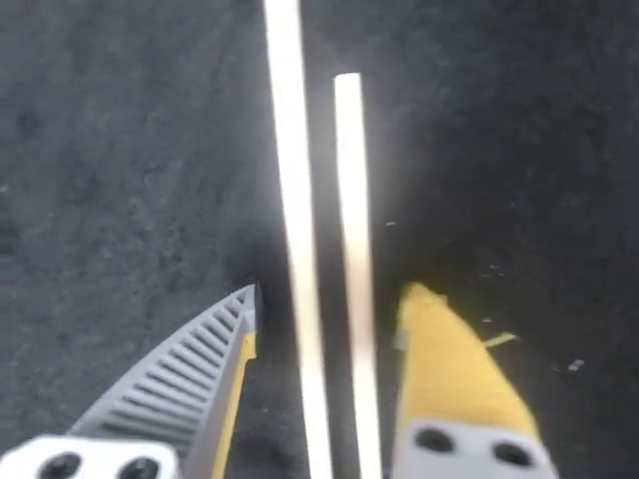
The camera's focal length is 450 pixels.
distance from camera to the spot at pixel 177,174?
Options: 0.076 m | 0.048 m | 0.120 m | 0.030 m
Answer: 0.120 m
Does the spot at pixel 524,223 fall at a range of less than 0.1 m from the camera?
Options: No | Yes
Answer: No
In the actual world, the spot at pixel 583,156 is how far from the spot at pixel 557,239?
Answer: 0.023 m
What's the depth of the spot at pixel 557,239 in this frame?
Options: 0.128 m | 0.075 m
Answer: 0.128 m
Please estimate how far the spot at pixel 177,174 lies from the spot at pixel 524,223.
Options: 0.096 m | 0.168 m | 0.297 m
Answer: 0.096 m
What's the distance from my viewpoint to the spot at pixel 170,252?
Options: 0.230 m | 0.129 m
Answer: 0.129 m
